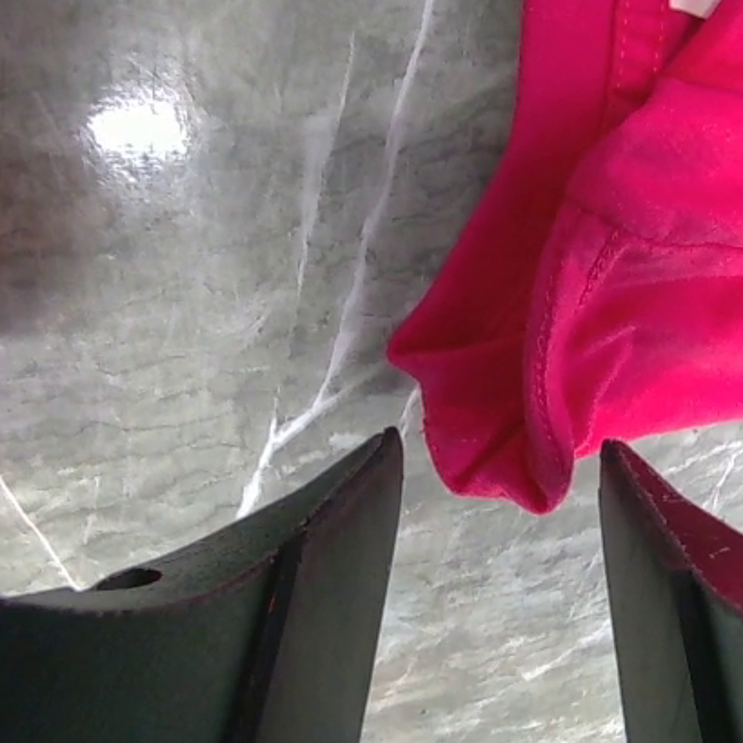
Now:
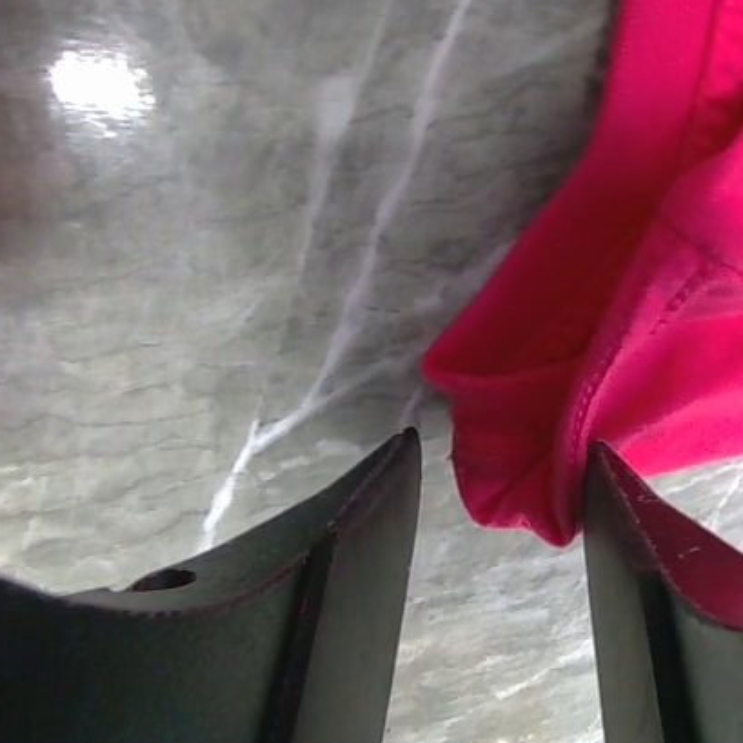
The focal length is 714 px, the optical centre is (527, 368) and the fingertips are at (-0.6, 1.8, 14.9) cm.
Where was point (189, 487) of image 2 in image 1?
[222, 482]
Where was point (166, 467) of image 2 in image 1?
[200, 465]
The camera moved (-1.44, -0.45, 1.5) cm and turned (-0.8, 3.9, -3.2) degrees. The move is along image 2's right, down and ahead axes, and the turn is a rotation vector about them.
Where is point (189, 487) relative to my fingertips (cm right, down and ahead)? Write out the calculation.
Match in image 1: (222, 482)
Lens distortion: small
Without the rotation = (222, 482) rotated by (0.8, -3.9, 3.2) degrees = (158, 456)
Disparity in x = 158 − 189 = -31 px
Pixels from centre = 158 − 527 = -369 px
Depth = (focal length × move right − pixels from centre × move ahead) / disparity = (714 × (-1.44) − (-369) × 1.5) / (-31) = (-1028.16 − (-553.5)) / (-31) = -474.66 / (-31) = 15.3 cm
Right of the camera = (x − centre x) × depth / focal length = (189 − 527) × 15.3 / 714 = -7.2 cm
Down from the camera = (y − centre y) × depth / focal length = (487 − 368) × 15.3 / 714 = 2.6 cm
From the fingertips = (right, down, depth) − fingertips = (-7.2, 2.6, 15.3) − (-0.6, 1.8, 14.9) = (-6.6, 0.8, 0.4) cm
Would closing now pinch that exact spot? no
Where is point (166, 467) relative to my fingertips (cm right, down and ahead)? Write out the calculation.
Match in image 1: (200, 465)
Lens distortion: small
Without the rotation = (200, 465) rotated by (0.8, -3.9, 3.2) degrees = (135, 438)
Disparity in x = 135 − 166 = -31 px
Pixels from centre = 135 − 527 = -392 px
Depth = (focal length × move right − pixels from centre × move ahead) / disparity = (714 × (-1.44) − (-392) × 1.5) / (-31) = (-1028.16 − (-588)) / (-31) = -440.16 / (-31) = 14.2 cm
Right of the camera = (x − centre x) × depth / focal length = (166 − 527) × 14.2 / 714 = -7.2 cm
Down from the camera = (y − centre y) × depth / focal length = (467 − 368) × 14.2 / 714 = 2.0 cm
From the fingertips = (right, down, depth) − fingertips = (-7.2, 2.0, 14.2) − (-0.6, 1.8, 14.9) = (-6.6, 0.2, -0.7) cm
Would closing now pinch that exact spot? no
